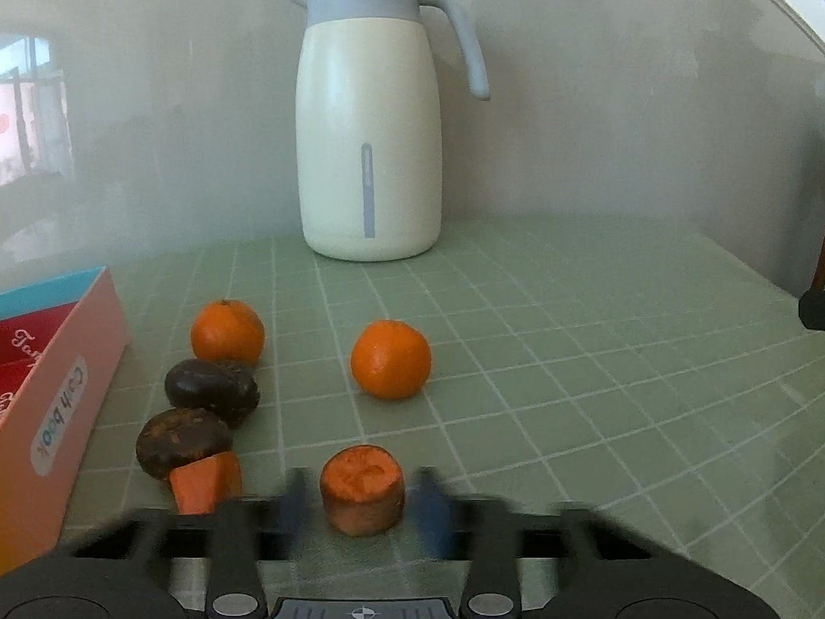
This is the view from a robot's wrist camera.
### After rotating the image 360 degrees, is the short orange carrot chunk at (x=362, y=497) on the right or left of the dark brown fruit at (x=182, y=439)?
Right.

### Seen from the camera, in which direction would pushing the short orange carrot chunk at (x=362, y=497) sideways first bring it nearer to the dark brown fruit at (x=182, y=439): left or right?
Left.

